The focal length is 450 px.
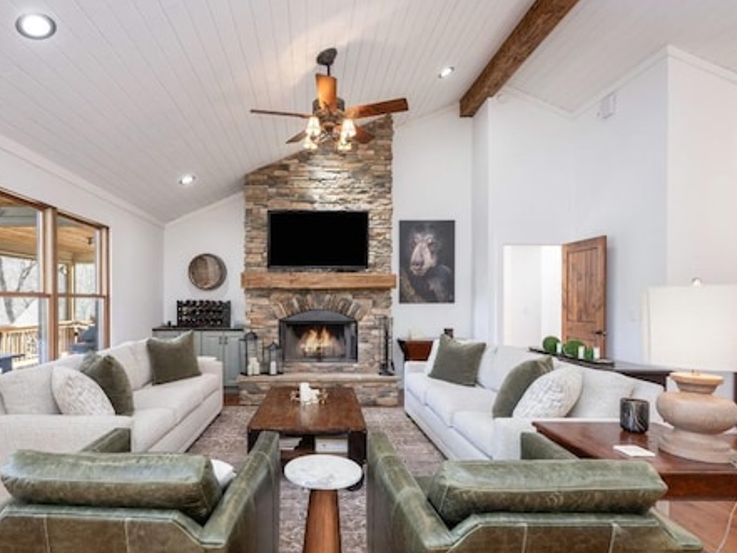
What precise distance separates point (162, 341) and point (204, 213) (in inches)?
110

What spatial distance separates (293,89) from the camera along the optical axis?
400 centimetres

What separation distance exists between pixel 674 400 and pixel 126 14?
3.10 m

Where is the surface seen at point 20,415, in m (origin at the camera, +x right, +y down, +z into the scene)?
(-1.95, 0.78, 2.27)

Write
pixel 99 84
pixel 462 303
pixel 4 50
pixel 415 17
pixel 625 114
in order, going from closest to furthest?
1. pixel 4 50
2. pixel 99 84
3. pixel 415 17
4. pixel 625 114
5. pixel 462 303

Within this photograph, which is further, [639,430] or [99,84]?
[99,84]

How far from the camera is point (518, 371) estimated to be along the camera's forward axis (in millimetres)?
2909

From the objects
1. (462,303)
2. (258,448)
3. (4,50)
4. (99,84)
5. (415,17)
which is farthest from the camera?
(462,303)

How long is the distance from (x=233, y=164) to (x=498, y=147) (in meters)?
3.30

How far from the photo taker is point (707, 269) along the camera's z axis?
4608 mm

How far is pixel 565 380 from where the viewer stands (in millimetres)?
2643

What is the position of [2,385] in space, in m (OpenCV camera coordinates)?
(-2.10, 0.62, 2.32)

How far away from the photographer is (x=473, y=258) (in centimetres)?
637

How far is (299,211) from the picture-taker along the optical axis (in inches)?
227

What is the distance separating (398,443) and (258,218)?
3.31 m

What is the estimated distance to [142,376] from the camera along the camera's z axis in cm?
373

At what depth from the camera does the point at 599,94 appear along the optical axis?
5.65 metres

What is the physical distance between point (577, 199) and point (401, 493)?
5.45 metres

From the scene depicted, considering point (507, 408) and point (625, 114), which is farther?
point (625, 114)

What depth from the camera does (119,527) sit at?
3.43 feet

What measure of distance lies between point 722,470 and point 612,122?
4.55 meters

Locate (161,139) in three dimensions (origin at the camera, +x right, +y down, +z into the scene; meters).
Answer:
(-1.82, -1.19, 3.81)

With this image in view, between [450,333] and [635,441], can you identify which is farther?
[450,333]
